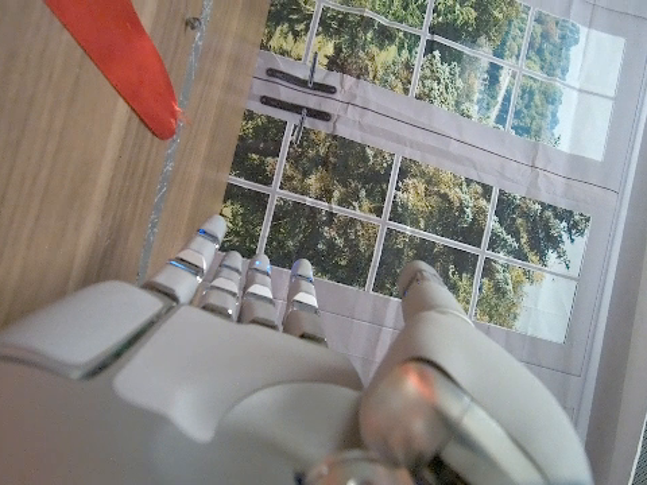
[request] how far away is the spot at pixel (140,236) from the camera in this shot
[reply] ~22.3 cm.
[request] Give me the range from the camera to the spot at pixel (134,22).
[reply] ~15.8 cm.
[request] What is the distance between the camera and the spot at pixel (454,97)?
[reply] ~57.5 cm.
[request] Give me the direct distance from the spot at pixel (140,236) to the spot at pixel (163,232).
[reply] ~4.5 cm.
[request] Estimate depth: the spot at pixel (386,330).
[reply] ~53.3 cm.
